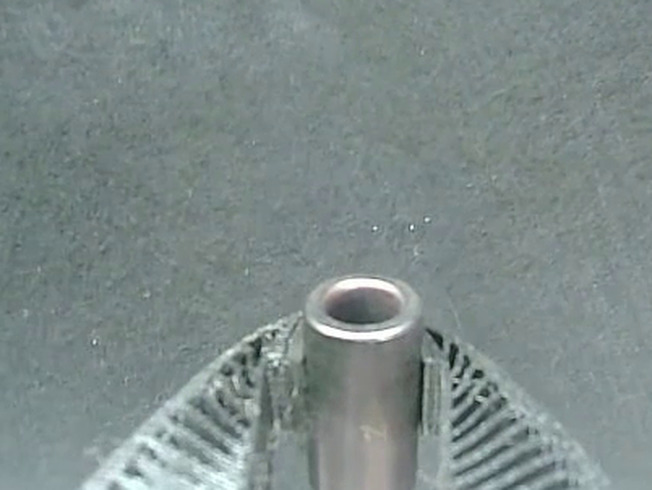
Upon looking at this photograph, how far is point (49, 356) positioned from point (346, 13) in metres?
0.147

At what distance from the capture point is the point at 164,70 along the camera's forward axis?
0.242m

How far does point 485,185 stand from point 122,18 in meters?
0.130

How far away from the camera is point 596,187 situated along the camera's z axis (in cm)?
24.4

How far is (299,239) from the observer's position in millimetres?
244

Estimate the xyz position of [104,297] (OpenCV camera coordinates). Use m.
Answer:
(-0.071, 0.017, 0.246)

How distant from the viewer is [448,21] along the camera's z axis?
0.791 ft

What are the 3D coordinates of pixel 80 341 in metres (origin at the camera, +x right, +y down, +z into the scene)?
(-0.079, 0.031, 0.246)

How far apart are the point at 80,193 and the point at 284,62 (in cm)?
7.8

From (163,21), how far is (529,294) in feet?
0.493

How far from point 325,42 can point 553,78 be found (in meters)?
0.077

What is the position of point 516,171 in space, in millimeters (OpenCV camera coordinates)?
(64, -25, 243)

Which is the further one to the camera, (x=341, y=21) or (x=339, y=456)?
(x=341, y=21)

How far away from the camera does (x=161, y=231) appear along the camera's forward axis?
0.803 ft

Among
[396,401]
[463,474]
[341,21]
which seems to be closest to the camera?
[463,474]

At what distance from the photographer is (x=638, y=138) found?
0.243 m

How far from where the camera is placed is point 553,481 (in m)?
0.091

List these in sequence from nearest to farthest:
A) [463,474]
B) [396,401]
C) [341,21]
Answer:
1. [463,474]
2. [396,401]
3. [341,21]

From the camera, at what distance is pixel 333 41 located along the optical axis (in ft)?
0.793

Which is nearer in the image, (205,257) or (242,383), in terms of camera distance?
(242,383)

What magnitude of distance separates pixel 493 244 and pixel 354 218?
4.8 centimetres

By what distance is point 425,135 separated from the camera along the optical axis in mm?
243
